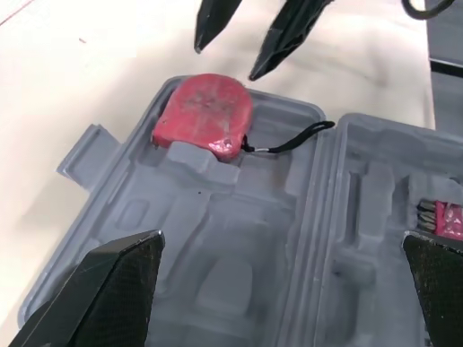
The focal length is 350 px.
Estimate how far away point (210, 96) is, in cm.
24.3
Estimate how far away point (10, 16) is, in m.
0.346
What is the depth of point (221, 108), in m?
0.242
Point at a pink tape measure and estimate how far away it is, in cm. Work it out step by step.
Location: (205, 109)
Endpoints: (166, 105), (249, 122)
Apparent size = √((249 - 166)² + (122 - 105)²) = 85 px
Real size ≈ 6.0 cm
Distance from the camera = focal length × real size / apparent size = 350 × 6.0 / 85 = 24.7 cm
